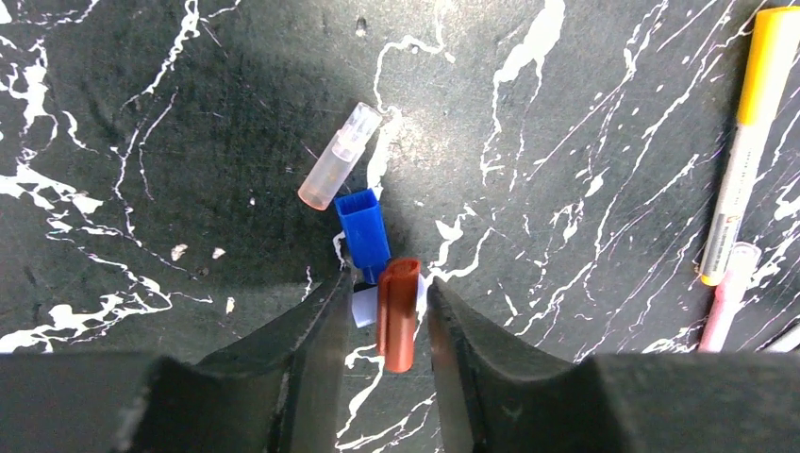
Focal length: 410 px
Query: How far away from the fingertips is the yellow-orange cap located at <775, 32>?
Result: 15.3cm.
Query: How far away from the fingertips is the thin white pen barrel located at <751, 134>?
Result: 15.1cm.
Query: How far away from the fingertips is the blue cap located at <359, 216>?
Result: 3.2cm.
